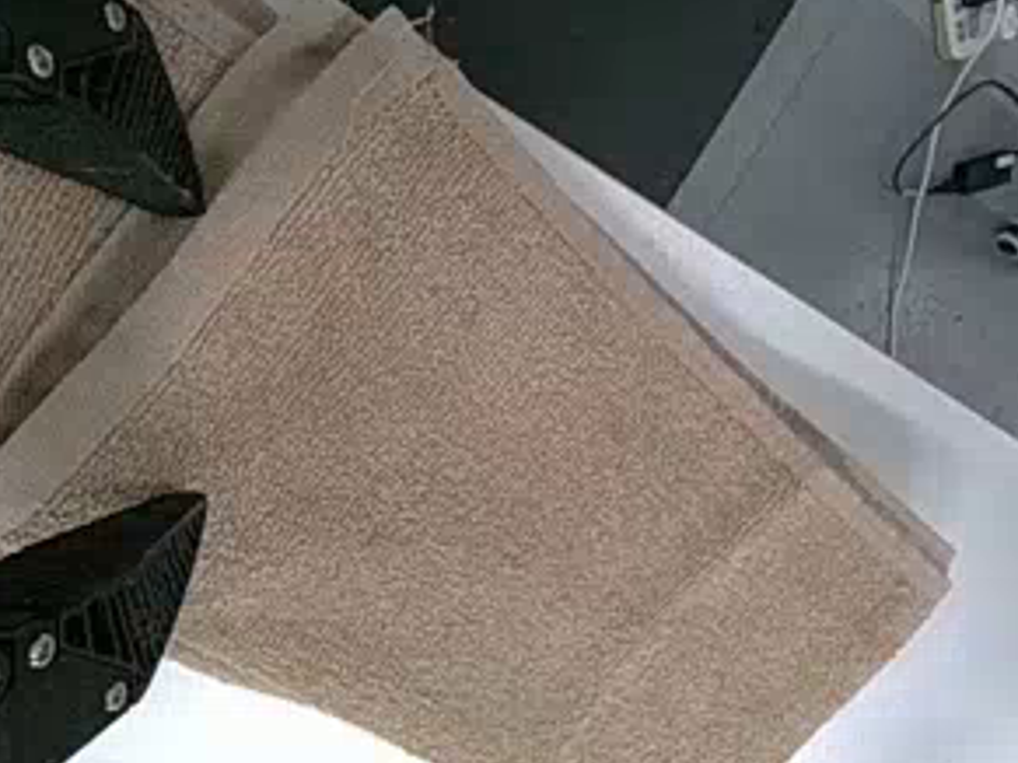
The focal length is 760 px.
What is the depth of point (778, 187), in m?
1.164
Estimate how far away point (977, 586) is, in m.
0.335
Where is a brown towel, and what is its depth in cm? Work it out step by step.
Position in the image: (550, 565)
Opposite edges: (283, 696), (667, 302)
Span in the image = √((667 − 283)² + (696 − 302)²) = 550 px
Real span ≈ 16.5 cm
Distance from the camera = focal length × real span / span in the image = 760 × 16.5 / 550 = 22.8 cm
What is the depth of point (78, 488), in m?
0.190
